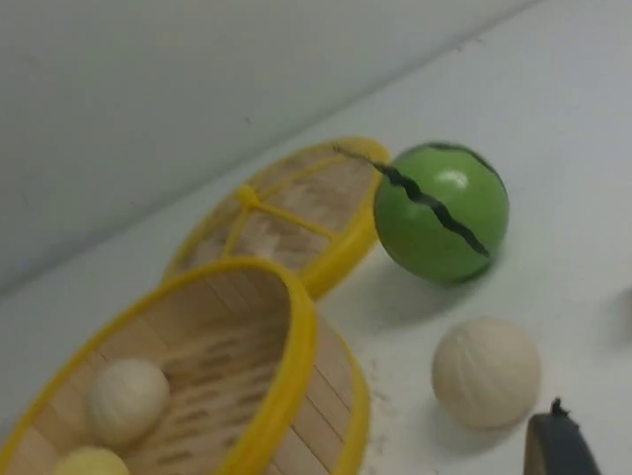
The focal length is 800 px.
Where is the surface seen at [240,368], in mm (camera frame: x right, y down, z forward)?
(-45, 78, 476)

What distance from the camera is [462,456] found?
358mm

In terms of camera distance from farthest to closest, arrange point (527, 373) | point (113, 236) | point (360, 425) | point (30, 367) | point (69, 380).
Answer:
point (113, 236)
point (30, 367)
point (69, 380)
point (360, 425)
point (527, 373)

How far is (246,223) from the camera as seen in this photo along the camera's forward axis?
0.626 m

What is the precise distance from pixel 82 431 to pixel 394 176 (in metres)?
0.264

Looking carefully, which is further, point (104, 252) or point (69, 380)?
point (104, 252)

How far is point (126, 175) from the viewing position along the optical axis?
2.772 ft

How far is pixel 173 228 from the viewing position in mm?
790

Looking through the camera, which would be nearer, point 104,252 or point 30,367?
point 30,367

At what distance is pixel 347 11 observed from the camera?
0.754 metres

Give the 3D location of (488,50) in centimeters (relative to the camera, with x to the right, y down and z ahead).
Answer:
(15.2, -16.3, 71.1)

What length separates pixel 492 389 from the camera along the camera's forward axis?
34.2 centimetres

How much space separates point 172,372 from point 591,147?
0.977 ft

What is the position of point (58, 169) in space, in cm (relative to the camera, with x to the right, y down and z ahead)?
(-26.6, -7.0, 83.7)

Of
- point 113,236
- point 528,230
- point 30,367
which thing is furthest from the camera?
point 113,236

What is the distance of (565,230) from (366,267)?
14.6 cm

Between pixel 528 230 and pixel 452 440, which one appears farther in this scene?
pixel 528 230

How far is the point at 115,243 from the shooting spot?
0.853 metres

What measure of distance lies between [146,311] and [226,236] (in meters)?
0.125

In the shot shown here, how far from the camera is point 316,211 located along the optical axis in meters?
0.585

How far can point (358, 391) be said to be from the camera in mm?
413

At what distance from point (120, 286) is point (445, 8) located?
0.395 m

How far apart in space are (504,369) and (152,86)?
0.551 metres
